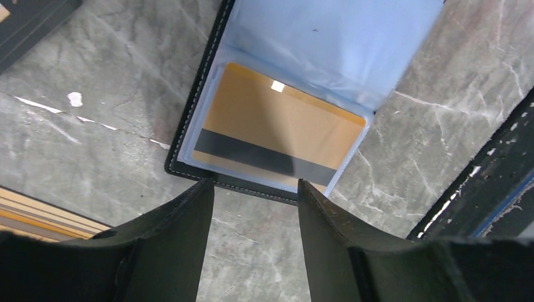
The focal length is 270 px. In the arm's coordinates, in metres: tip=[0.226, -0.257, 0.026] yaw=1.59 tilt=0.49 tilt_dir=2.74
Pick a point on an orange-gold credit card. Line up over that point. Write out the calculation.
Orange-gold credit card: at (279, 136)
Where the gripper would land: (252, 177)
Offset right in the image: about 0.014 m
Offset up in the image: about 0.025 m
Image right, in the arm's axes = (cos(yaw), sin(yaw)) = (cos(1.59), sin(1.59)) = (-0.019, 1.000)
Image up, in the arm's axes = (-sin(yaw), cos(yaw)) = (-1.000, -0.019)
Move = offset right * image right + offset up * image up = 0.014 * (-0.019, 1.000) + 0.025 * (-1.000, -0.019) = (-0.025, 0.014) m
Goal = tip + move = (0.226, -0.257) + (-0.025, 0.014) = (0.201, -0.243) m
Length of the move = sqrt((-0.025)^2 + 0.014^2) = 0.029 m
Lined up before moving (within 0.02 m)? 0.029 >= 0.02, so no
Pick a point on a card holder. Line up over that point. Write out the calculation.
Card holder: at (306, 59)
Where the gripper would land: (252, 177)
Offset right in the image: about 0.027 m
Offset up in the image: about 0.064 m
Image right, in the arm's axes = (cos(yaw), sin(yaw)) = (cos(1.59), sin(1.59)) = (-0.019, 1.000)
Image up, in the arm's axes = (-sin(yaw), cos(yaw)) = (-1.000, -0.019)
Move = offset right * image right + offset up * image up = 0.027 * (-0.019, 1.000) + 0.064 * (-1.000, -0.019) = (-0.065, 0.026) m
Goal = tip + move = (0.226, -0.257) + (-0.065, 0.026) = (0.161, -0.231) m
Length of the move = sqrt((-0.065)^2 + 0.026^2) = 0.070 m
Lined up before moving (within 0.02 m)? 0.070 >= 0.02, so no
